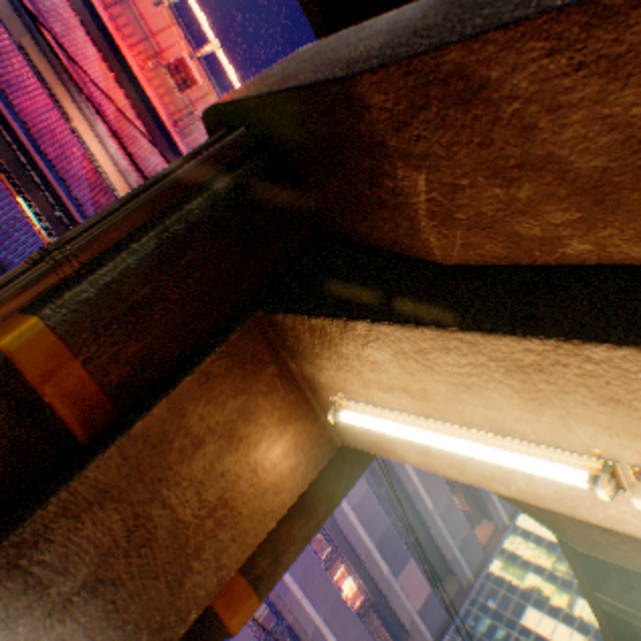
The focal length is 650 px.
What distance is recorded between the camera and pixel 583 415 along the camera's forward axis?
3.55m

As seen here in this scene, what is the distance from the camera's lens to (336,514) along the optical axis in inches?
945

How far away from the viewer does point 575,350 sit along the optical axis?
10.7ft

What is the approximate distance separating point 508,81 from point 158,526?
3802 millimetres

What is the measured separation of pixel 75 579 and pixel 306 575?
20039 millimetres

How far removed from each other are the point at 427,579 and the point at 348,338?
2808 cm

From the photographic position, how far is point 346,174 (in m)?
4.79

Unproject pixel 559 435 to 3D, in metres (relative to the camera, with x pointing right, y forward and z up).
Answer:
(1.37, 3.81, -0.64)

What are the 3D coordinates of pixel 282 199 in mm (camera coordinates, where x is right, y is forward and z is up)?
(-348, 5749, 1116)

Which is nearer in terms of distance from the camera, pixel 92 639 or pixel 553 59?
pixel 553 59

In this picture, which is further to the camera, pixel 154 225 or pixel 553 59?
pixel 154 225

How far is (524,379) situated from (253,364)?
2323 millimetres

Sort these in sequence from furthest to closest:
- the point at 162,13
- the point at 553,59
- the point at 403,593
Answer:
1. the point at 403,593
2. the point at 162,13
3. the point at 553,59

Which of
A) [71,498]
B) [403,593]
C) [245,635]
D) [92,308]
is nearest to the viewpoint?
[71,498]

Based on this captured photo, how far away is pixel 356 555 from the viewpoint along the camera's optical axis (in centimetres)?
2668

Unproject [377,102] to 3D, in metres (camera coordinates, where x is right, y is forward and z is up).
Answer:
(0.35, 3.84, 1.35)

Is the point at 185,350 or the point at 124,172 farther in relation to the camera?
the point at 124,172

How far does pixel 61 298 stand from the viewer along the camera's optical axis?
4854mm

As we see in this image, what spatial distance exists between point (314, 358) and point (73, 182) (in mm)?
15837

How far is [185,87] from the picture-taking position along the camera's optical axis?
2712 cm

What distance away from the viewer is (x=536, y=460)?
157 inches

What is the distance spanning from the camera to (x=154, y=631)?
4902 mm

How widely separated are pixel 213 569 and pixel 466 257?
9.99 ft
